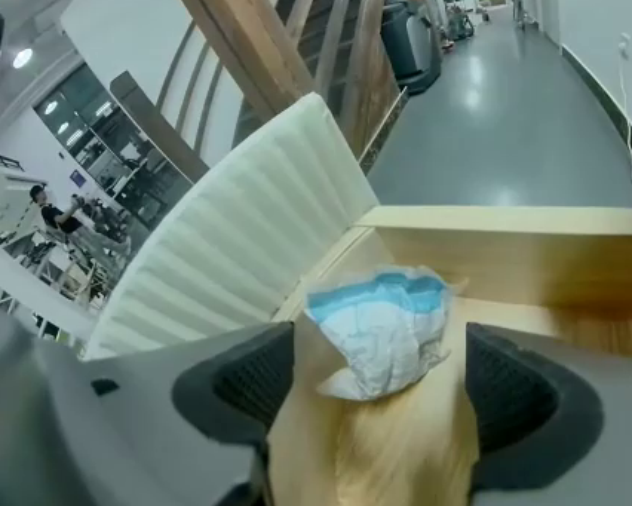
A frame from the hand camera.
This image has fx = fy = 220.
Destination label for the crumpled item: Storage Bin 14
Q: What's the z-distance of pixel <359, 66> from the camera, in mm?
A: Around 924 mm.
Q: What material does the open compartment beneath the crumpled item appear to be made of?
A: The compartment appears to be made of light-coloured wood.
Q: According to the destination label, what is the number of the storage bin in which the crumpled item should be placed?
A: The crumpled item should be placed in storage bin 14.
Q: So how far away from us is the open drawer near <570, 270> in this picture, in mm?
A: Roughly 67 mm from the viewpoint.
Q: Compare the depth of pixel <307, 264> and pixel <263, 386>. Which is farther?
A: pixel <307, 264>
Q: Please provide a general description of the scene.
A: A crumpled white and blue item lies in an open, pale compartment between the two dark-padded jaws of a gripper. A white ribbed panel stands at the left of the compartment. Behind it are a staircase, a corridor with a glossy grey floor, and a seated person wearing a dark cap.
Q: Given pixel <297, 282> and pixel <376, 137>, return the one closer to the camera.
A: Going with pixel <297, 282>.
